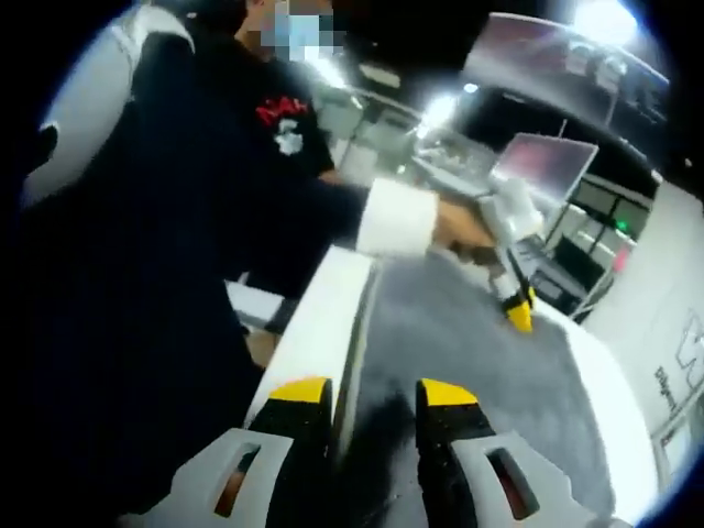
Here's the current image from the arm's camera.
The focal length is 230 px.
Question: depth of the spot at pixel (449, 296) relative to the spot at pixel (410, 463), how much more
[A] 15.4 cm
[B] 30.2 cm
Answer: A

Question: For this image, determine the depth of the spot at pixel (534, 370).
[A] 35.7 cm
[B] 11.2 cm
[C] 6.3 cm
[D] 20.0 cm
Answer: D

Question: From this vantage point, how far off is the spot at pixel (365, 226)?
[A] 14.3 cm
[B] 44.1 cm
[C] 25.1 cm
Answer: C

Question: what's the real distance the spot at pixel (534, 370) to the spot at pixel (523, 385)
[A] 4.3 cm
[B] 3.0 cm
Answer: A

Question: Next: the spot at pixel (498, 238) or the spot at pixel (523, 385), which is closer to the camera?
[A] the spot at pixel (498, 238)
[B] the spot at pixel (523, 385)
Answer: B

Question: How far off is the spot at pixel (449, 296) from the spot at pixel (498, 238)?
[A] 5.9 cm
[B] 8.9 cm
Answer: B

